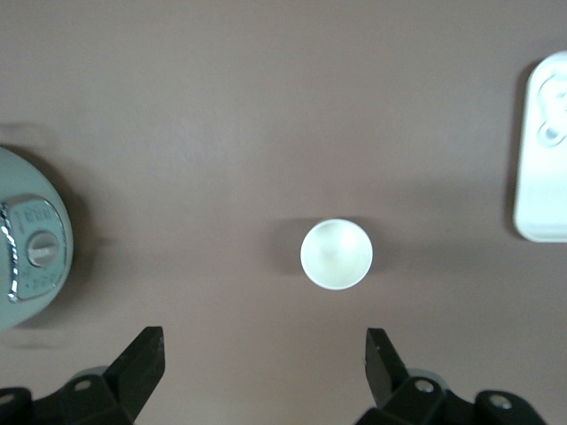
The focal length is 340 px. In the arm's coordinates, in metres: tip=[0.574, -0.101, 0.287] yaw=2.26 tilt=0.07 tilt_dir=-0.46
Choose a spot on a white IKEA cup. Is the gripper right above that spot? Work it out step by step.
White IKEA cup: pixel (335, 247)
Where the gripper would land: (293, 237)
Error right in the image ≈ 0.049 m
Error up in the image ≈ 0.004 m
Image right, in the arm's axes = (cos(yaw), sin(yaw)) = (cos(2.26), sin(2.26)) = (-0.636, 0.772)
Image up, in the arm's axes = (-sin(yaw), cos(yaw)) = (-0.772, -0.636)
Move = error right · image right + error up · image up = 0.049 · (-0.636, 0.772) + 0.004 · (-0.772, -0.636) = (-0.034, 0.035) m
Goal = tip + move = (0.574, -0.101) + (-0.034, 0.035) = (0.540, -0.066) m
Length of the move = √((-0.034)² + 0.035²) = 0.049 m
Lined up (within 0.02 m)? 0.049 ≥ 0.02, so no
